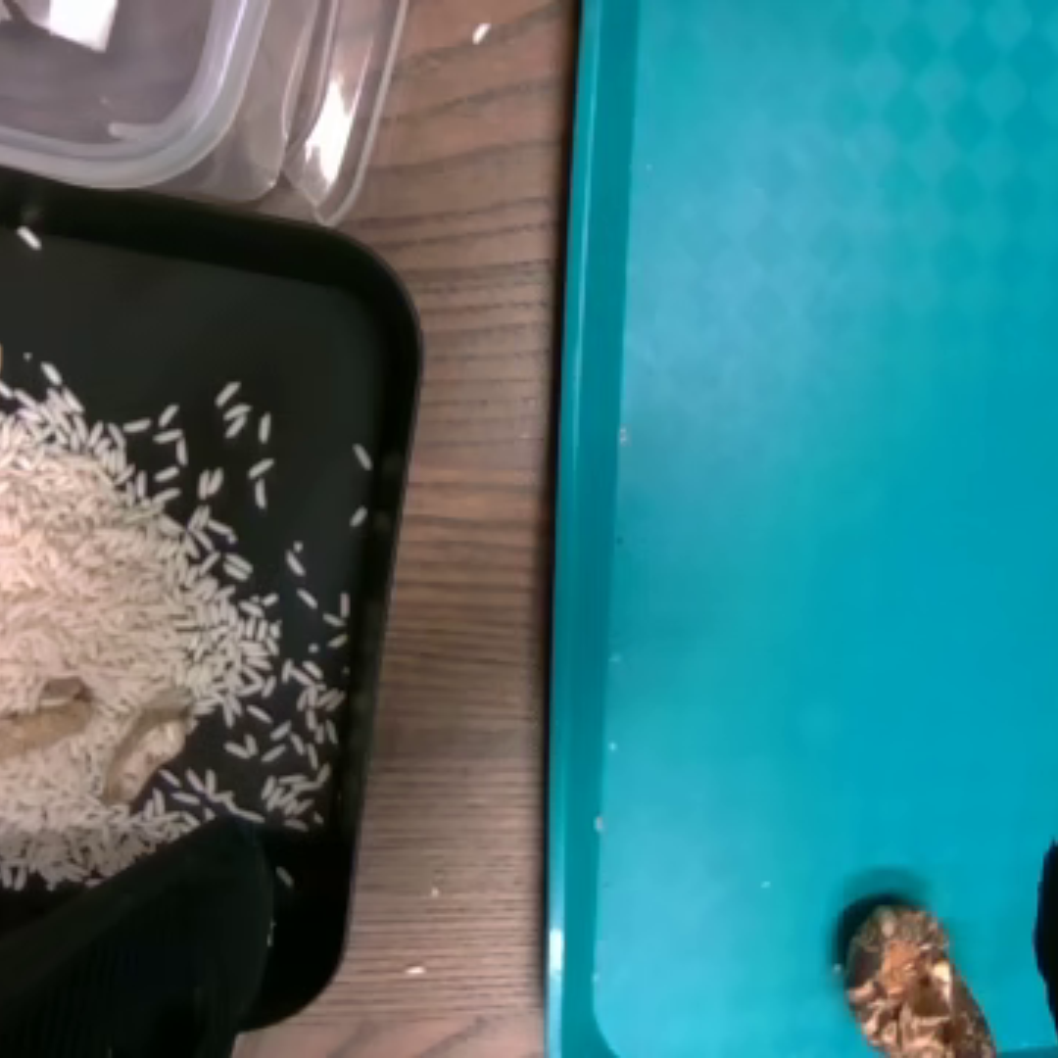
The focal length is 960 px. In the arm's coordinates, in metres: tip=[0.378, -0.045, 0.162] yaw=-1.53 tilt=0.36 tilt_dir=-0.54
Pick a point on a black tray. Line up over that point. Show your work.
Black tray: pixel (174, 295)
Spot straight below the gripper: (528, 559)
Offset right in the image ≈ -0.083 m
Offset up in the image ≈ 0.067 m
Image right, in the arm's axes = (cos(yaw), sin(yaw)) = (cos(-1.53), sin(-1.53)) = (0.041, -0.999)
Image up, in the arm's axes = (-sin(yaw), cos(yaw)) = (0.999, 0.041)
Move = offset right × image right + offset up × image up = -0.083 × (0.041, -0.999) + 0.067 × (0.999, 0.041) = (0.064, 0.086) m
New position = tip + move = (0.378, -0.045) + (0.064, 0.086) = (0.442, 0.041) m
Length of the move = √(0.064² + 0.086²) = 0.107 m
Lined up to begin with (within 0.02 m)? 0.107 ≥ 0.02, so no
